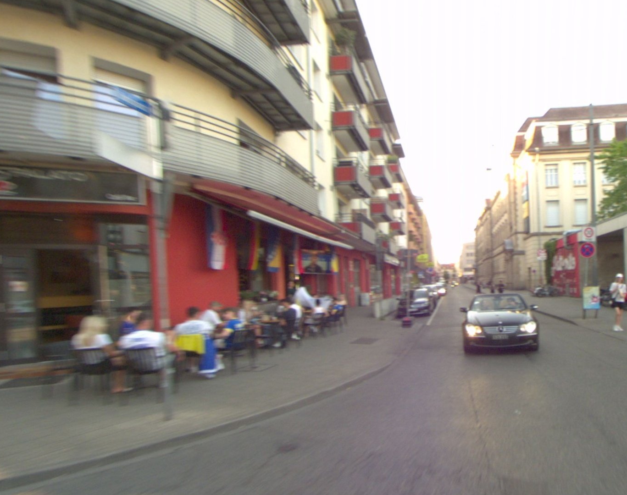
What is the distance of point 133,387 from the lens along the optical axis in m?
7.39

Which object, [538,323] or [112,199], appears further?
[538,323]

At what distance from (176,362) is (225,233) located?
569 cm

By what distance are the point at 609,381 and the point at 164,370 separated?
7.05 metres

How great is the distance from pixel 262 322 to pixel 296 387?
4.40m

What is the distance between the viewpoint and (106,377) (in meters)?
6.75

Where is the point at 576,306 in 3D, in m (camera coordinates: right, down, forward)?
(14.56, 3.16, 20.27)

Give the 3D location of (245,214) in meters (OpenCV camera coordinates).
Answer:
(-1.57, -0.80, 11.72)

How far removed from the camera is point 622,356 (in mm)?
7620

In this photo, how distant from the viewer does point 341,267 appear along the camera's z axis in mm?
23013

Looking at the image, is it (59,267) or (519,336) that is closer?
(519,336)

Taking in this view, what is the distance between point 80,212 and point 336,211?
13.7 m

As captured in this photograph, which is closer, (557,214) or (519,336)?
(519,336)

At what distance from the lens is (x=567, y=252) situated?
30.6 metres

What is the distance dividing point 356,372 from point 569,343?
239 inches

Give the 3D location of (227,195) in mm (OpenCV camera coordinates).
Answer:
(-1811, -1158, 10725)

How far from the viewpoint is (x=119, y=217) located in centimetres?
1015

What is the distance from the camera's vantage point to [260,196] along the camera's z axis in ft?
35.4

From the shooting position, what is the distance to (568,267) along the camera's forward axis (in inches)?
1180

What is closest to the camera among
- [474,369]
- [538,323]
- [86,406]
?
[86,406]

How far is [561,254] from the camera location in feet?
106

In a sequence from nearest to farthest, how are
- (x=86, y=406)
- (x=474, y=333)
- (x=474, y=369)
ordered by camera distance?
1. (x=86, y=406)
2. (x=474, y=369)
3. (x=474, y=333)

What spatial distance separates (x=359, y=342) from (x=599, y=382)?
7785 millimetres
